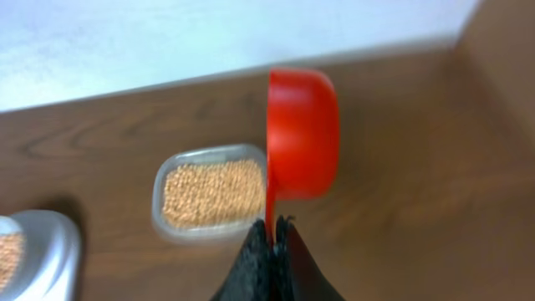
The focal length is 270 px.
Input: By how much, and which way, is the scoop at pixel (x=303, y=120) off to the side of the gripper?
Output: 1.4 centimeters right.
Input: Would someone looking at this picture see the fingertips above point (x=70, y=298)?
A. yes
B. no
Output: A
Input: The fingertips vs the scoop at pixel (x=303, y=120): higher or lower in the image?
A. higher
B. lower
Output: B
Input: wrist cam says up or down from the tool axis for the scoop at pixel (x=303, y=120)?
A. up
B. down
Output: A
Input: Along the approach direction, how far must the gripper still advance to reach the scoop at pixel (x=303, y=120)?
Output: 2.3 centimeters.
